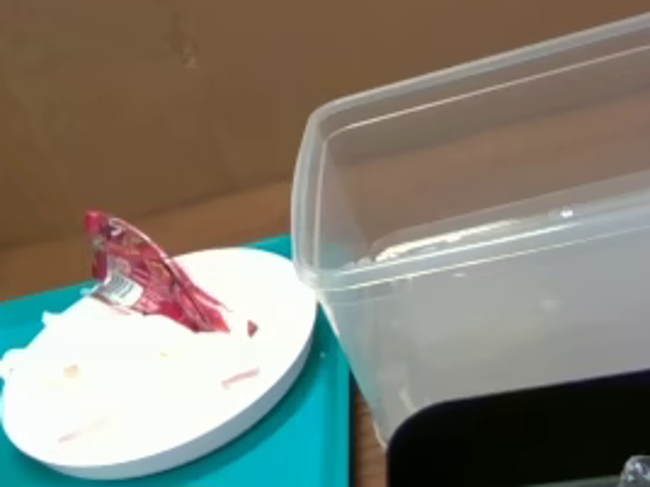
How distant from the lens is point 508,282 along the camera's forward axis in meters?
0.29

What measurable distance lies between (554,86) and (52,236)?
1.482ft

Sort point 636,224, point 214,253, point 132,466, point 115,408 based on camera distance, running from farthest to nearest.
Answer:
point 214,253 → point 115,408 → point 132,466 → point 636,224

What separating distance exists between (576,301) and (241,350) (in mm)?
204

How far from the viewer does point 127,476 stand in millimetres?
370

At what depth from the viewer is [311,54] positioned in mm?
588

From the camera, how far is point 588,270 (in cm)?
28.3

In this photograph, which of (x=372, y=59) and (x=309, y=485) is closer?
(x=309, y=485)

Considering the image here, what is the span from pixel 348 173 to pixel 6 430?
23.2 cm

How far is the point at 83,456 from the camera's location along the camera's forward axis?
38.7 cm

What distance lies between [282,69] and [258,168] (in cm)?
8.8

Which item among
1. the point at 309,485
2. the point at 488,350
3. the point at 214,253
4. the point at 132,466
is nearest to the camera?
the point at 488,350

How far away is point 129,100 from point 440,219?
0.28 metres

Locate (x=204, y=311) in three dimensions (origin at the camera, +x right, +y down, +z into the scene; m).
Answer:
(-0.070, 0.039, 0.454)

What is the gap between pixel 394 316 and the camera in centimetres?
29.8

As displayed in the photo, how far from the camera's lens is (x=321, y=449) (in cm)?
35.7

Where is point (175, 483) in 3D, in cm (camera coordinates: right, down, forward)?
(-7.0, 11.1, 36.5)

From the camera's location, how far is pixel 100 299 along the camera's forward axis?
1.647 ft

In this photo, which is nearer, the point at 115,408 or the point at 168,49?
the point at 115,408

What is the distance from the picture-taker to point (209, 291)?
49.7 centimetres

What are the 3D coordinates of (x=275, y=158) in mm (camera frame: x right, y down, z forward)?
(-42, -69, 636)

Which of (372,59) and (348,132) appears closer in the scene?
(348,132)

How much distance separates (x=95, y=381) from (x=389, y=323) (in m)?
0.22
